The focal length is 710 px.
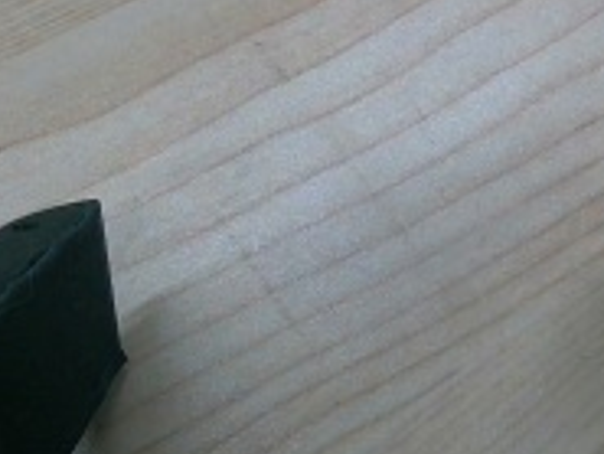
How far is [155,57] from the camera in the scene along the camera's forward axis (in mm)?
132

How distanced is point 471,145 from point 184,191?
49 mm

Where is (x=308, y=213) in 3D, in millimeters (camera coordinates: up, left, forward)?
(2, -1, 116)

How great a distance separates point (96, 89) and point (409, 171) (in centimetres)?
5.7

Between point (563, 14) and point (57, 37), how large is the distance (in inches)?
3.68

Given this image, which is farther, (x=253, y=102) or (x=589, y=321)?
(x=253, y=102)

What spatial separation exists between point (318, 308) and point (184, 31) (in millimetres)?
60

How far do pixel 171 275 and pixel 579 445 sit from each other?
0.217ft

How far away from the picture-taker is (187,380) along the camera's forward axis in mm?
104

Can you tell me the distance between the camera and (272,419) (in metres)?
0.101

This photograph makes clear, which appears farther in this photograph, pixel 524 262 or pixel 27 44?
pixel 27 44

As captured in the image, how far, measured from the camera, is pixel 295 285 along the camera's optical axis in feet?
0.362

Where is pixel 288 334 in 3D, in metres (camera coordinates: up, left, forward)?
(-0.016, 0.002, 0.107)

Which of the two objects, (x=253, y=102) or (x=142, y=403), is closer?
(x=142, y=403)

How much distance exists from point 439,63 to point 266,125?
0.033 metres

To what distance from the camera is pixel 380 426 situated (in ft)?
0.327

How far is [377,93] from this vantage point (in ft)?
0.413

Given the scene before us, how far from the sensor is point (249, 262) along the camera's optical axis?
112 mm

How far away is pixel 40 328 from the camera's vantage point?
3.07 inches

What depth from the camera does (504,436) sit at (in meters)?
0.098

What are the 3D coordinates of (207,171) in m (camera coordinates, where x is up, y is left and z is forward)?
(0.009, 0.015, 0.120)
